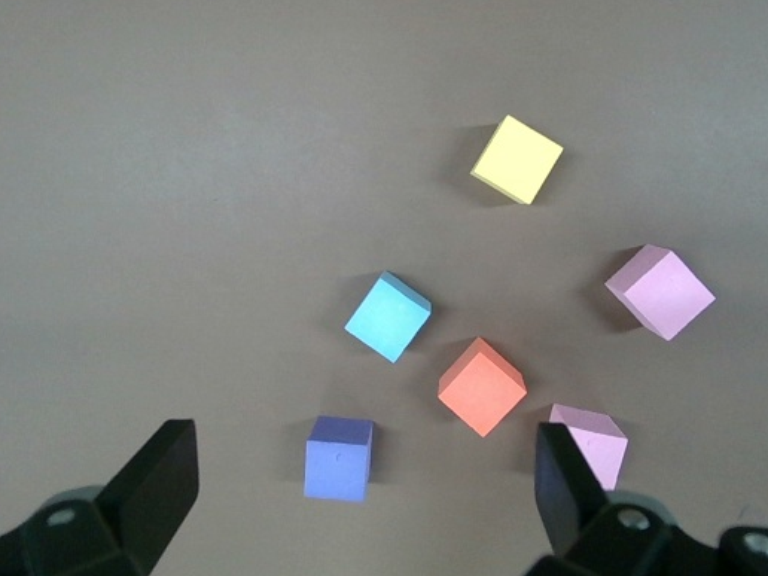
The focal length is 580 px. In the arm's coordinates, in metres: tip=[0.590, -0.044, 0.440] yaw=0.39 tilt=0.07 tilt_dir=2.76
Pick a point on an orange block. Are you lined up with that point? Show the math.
Orange block: pixel (481, 386)
Going straight down, the gripper lands at: (413, 278)
Offset right in the picture ≈ 0.066 m
Offset up in the picture ≈ -0.097 m
Picture right, in the arm's axes = (cos(yaw), sin(yaw)) = (cos(0.39), sin(0.39)) = (0.925, 0.380)
Picture up, in the arm's axes = (-sin(yaw), cos(yaw)) = (-0.380, 0.925)
Move = offset right × picture right + offset up × picture up = 0.066 × (0.925, 0.380) + (-0.097) × (-0.380, 0.925) = (0.098, -0.065) m
Target = tip + move = (0.590, -0.044) + (0.098, -0.065) = (0.688, -0.109) m
Length of the move = √(0.098² + (-0.065)²) = 0.118 m
Lined up (within 0.02 m)? 0.118 ≥ 0.02, so no
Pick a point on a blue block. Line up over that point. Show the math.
Blue block: pixel (392, 313)
Going straight down, the gripper lands at: (413, 278)
Offset right in the picture ≈ -0.020 m
Offset up in the picture ≈ -0.027 m
Picture right, in the arm's axes = (cos(yaw), sin(yaw)) = (cos(0.39), sin(0.39)) = (0.925, 0.380)
Picture up, in the arm's axes = (-sin(yaw), cos(yaw)) = (-0.380, 0.925)
Move = offset right × picture right + offset up × picture up = -0.020 × (0.925, 0.380) + (-0.027) × (-0.380, 0.925) = (-0.008, -0.033) m
Target = tip + move = (0.590, -0.044) + (-0.008, -0.033) = (0.582, -0.077) m
Length of the move = √((-0.008)² + (-0.033)²) = 0.034 m
Lined up before the move (within 0.02 m)? 0.034 ≥ 0.02, so no
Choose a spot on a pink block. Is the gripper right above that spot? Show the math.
Pink block: pixel (657, 286)
Going straight down, the gripper lands at: (413, 278)
Offset right in the picture ≈ 0.229 m
Offset up in the picture ≈ -0.002 m
Picture right, in the arm's axes = (cos(yaw), sin(yaw)) = (cos(0.39), sin(0.39)) = (0.925, 0.380)
Picture up, in the arm's axes = (-sin(yaw), cos(yaw)) = (-0.380, 0.925)
Move = offset right × picture right + offset up × picture up = 0.229 × (0.925, 0.380) + (-0.002) × (-0.380, 0.925) = (0.213, 0.085) m
Target = tip + move = (0.590, -0.044) + (0.213, 0.085) = (0.803, 0.041) m
Length of the move = √(0.213² + 0.085²) = 0.229 m
Lined up (within 0.02 m)? 0.229 ≥ 0.02, so no
